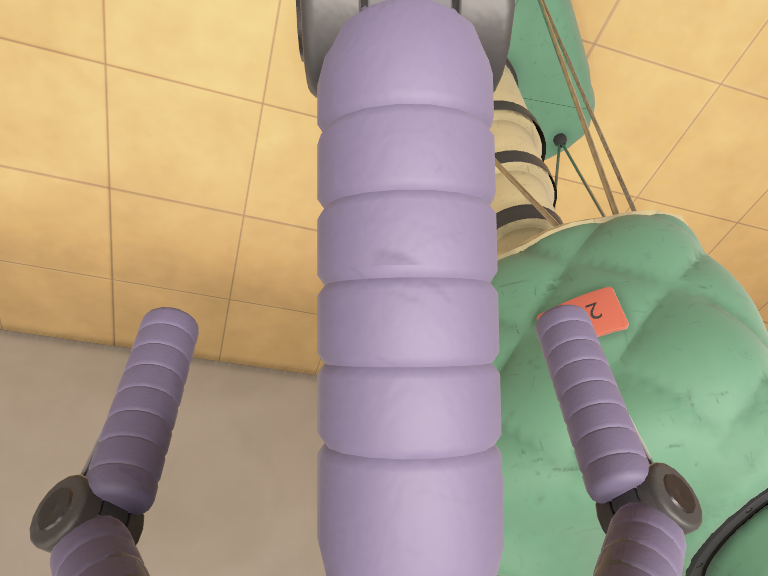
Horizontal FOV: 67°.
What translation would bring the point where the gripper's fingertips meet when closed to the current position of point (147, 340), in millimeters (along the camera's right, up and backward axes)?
(-52, -25, -5)

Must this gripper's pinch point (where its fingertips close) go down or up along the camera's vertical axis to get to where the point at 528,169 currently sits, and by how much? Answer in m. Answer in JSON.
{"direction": "up", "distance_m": 0.156}

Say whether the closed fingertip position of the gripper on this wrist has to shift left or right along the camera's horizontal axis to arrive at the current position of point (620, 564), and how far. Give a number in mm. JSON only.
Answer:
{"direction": "right", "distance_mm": 44}

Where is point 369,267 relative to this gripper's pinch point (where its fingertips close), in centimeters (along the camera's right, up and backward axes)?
(0.2, -1.1, 9.1)

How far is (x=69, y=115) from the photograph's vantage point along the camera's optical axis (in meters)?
1.354

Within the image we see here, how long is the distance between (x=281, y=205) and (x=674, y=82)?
1008mm

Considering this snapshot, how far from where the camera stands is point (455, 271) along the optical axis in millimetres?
40

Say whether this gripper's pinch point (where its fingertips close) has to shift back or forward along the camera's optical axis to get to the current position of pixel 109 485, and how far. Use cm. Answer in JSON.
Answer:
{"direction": "back", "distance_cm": 2.0}

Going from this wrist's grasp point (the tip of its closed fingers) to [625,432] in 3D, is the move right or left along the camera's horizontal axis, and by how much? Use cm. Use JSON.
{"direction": "right", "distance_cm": 5.3}

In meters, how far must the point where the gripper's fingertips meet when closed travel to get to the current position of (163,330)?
0.055

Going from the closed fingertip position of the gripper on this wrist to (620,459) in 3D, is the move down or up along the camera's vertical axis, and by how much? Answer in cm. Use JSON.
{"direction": "down", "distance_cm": 4.7}

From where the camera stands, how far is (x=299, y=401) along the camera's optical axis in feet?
6.581

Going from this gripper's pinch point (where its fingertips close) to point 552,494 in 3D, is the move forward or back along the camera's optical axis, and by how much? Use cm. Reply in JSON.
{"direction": "forward", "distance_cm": 29.7}

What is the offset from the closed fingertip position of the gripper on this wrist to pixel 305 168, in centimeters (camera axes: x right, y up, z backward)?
(-19.7, 29.2, -135.2)

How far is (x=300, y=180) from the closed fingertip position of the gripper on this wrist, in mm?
1419

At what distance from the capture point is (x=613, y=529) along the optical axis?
0.111 metres

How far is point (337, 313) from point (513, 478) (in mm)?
428

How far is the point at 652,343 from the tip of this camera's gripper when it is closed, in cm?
36.6

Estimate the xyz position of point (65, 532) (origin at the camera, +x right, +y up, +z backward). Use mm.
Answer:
(-58, -44, -105)

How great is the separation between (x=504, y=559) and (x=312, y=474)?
1.475 m
